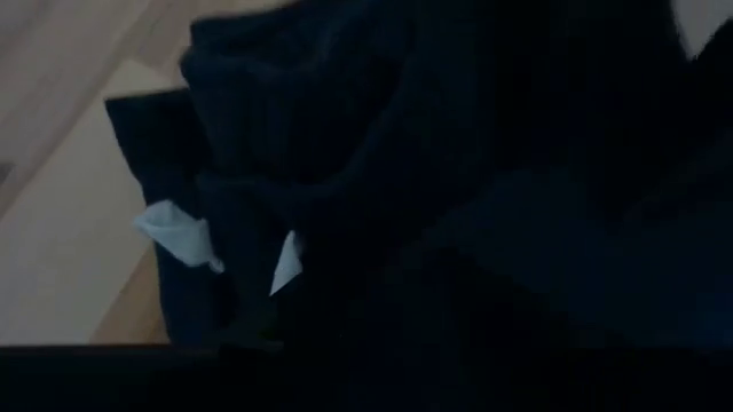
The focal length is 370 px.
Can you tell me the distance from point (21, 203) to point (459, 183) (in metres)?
0.146

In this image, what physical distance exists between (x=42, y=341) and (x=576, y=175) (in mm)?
183

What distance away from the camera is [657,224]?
121mm

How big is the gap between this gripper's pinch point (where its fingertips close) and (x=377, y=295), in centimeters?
1.1

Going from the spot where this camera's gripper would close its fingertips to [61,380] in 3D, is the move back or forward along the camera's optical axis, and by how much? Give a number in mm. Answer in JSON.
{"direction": "back", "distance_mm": 74}

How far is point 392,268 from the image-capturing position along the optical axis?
0.114 meters

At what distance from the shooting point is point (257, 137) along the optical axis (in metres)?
0.113

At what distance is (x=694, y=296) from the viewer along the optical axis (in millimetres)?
126

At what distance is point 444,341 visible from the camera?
4.42 inches

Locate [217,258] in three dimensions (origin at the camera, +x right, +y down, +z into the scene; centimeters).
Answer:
(-4.7, 1.5, 11.5)

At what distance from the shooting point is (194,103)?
114 mm

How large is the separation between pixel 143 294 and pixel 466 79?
0.416 ft

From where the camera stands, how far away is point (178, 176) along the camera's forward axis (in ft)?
0.391

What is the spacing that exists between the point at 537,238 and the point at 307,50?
97 millimetres

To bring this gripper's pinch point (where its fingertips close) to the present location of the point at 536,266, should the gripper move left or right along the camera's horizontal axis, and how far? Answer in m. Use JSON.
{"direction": "right", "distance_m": 0.045}

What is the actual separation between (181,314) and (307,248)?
0.044 metres

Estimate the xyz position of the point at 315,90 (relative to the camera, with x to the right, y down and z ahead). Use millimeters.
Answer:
(-16, -35, 110)

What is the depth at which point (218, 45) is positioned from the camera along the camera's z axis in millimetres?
120

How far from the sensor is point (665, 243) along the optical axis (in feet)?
0.404

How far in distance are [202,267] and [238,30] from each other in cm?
7.8

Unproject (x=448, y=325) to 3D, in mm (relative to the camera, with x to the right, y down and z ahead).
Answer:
(24, 35, 112)

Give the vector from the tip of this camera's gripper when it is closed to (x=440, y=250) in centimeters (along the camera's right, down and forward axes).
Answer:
(1.2, -0.6, 0.7)
